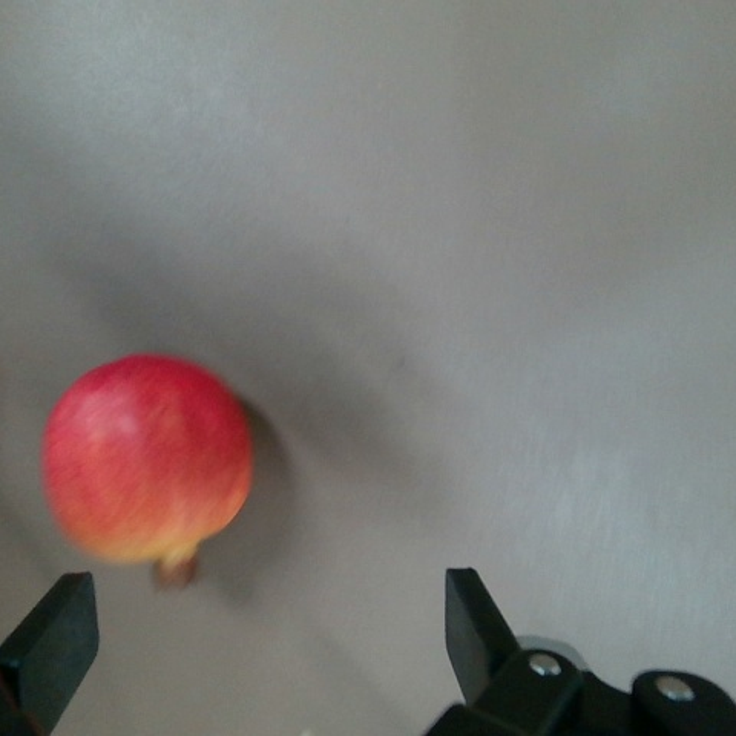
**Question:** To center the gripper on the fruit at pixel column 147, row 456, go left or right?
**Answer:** left

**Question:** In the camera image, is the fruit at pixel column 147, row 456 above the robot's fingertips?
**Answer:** yes

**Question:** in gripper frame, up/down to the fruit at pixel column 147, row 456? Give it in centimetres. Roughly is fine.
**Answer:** up 3 centimeters

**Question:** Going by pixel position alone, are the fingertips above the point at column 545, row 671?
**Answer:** yes

